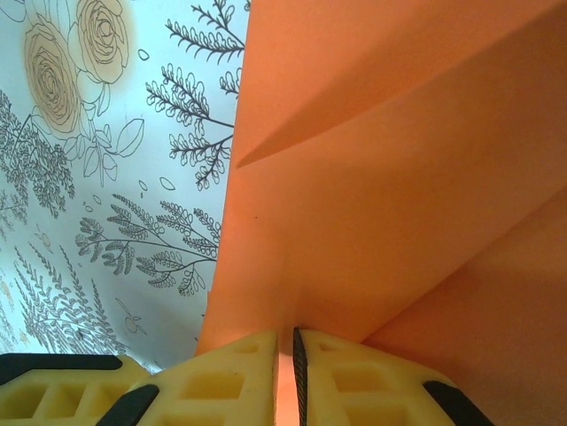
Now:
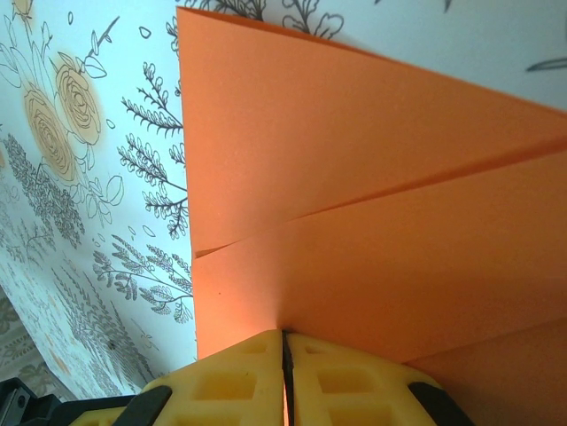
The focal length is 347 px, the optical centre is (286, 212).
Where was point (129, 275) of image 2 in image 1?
[126, 243]
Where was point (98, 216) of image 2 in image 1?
[99, 172]
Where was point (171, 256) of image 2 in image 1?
[192, 211]
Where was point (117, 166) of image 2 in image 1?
[140, 106]
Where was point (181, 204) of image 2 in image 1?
[221, 145]
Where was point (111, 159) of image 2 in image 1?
[133, 98]
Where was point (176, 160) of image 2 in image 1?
[227, 90]
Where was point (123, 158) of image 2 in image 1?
[152, 95]
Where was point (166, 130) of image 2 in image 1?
[221, 55]
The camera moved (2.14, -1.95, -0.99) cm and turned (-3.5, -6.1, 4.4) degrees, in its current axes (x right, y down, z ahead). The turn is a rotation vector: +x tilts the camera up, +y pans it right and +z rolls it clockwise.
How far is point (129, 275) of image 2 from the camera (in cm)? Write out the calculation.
Same point in image 1: (126, 243)
Lens distortion: small
Corrected for the turn = (126, 243) rotated by (3.5, 6.1, -4.4) degrees = (171, 231)
Shift in y = 231 - 275 = -44 px
Pixels from centre = 231 - 212 = 19 px
Depth = (focal length * move down - pixels from centre * move ahead) / shift = (347 * (-1.95) - 19 * (-0.99)) / (-44) = (-676.65 - (-18.81)) / (-44) = -657.84 / (-44) = 15.0 cm
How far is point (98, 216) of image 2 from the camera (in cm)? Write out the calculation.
Same point in image 1: (99, 172)
Lens distortion: small
Corrected for the turn = (99, 172) rotated by (3.5, 6.1, -4.4) degrees = (140, 165)
Shift in y = 165 - 216 = -51 px
Pixels from centre = 165 - 212 = -47 px
Depth = (focal length * move down - pixels from centre * move ahead) / shift = (347 * (-1.95) - (-47) * (-0.99)) / (-51) = (-676.65 - 46.53) / (-51) = -723.18 / (-51) = 14.2 cm
